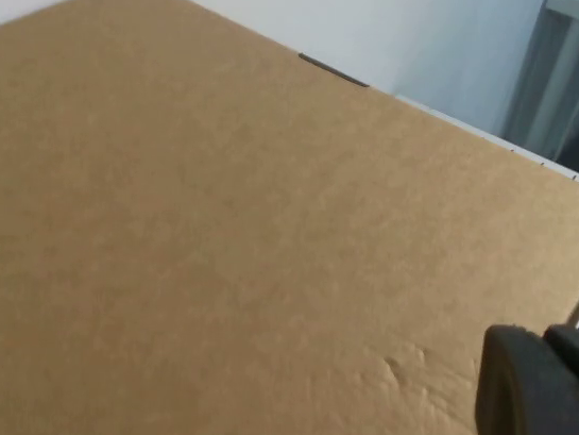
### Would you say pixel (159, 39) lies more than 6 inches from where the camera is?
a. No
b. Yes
b. Yes

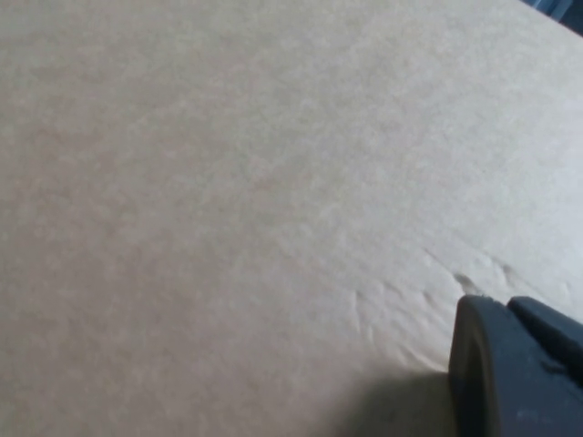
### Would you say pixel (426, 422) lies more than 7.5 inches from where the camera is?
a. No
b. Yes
a. No

